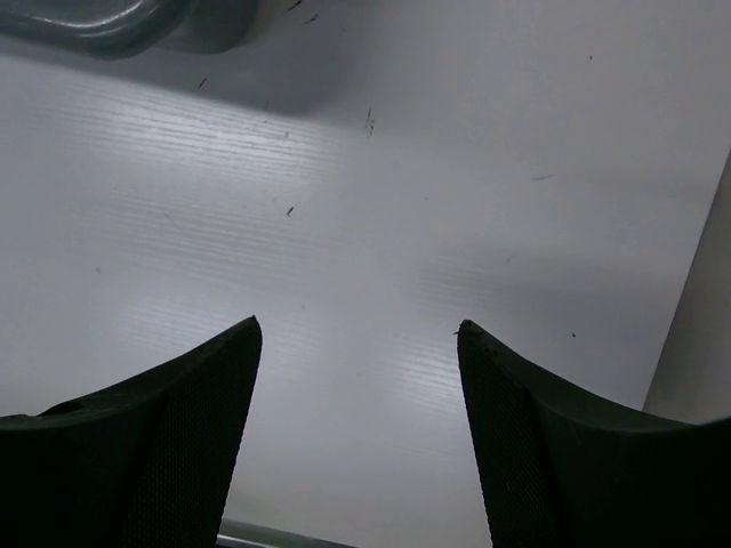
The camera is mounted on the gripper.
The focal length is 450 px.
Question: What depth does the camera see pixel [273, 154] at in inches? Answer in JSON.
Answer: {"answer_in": 12.2}

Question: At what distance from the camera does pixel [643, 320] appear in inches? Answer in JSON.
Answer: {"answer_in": 12.3}

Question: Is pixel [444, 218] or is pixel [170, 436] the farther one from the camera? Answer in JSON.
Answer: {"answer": "pixel [444, 218]"}

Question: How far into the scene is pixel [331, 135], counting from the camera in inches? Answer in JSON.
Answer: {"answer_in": 12.0}

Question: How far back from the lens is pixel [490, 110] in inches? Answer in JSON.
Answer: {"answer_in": 11.5}

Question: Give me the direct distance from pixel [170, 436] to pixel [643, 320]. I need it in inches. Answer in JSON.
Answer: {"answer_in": 12.7}

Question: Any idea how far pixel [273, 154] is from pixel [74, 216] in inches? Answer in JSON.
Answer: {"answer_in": 6.3}

